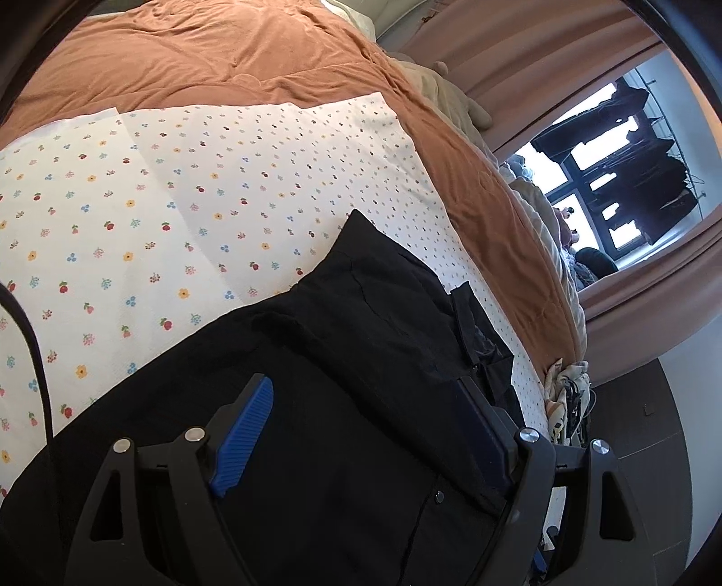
In three-dimensional space, how far apart are the spot at x=293, y=183 and the spot at x=275, y=346? [inches]
7.5 inches
Compared with the spot at x=275, y=346, is the spot at x=391, y=444 farther from the camera? True or false?
True
Is the spot at x=134, y=314 nearer the camera than the spot at x=465, y=497 is? True or false?
True
i need the depth for the spot at x=293, y=183
[inches]
10.9 inches
distance from camera to the spot at x=296, y=243? [inches]
9.6 inches
So how far is the spot at x=465, y=497 from the spot at x=134, y=314? [inches]
13.4 inches
